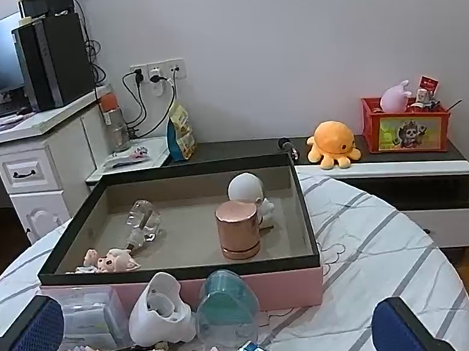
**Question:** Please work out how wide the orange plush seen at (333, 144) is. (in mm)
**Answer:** 170 millimetres

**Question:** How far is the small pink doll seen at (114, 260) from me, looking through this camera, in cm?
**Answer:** 37.8 centimetres

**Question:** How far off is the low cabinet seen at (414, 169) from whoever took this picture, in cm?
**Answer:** 113.8 centimetres

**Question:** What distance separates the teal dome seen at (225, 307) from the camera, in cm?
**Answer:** 29.1 centimetres

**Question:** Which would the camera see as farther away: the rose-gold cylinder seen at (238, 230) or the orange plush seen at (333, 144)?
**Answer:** The orange plush

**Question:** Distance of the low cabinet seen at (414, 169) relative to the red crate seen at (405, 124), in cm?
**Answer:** 19.0 centimetres

